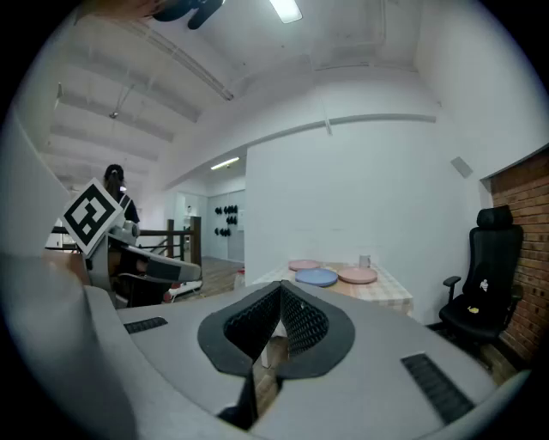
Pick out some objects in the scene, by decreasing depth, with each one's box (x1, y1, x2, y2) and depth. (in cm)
- pink plate: [289, 260, 321, 272], 98.6 cm
- glass cup: [359, 254, 371, 268], 82.7 cm
- pink plate: [338, 267, 377, 284], 71.5 cm
- blue plate: [295, 268, 338, 287], 70.1 cm

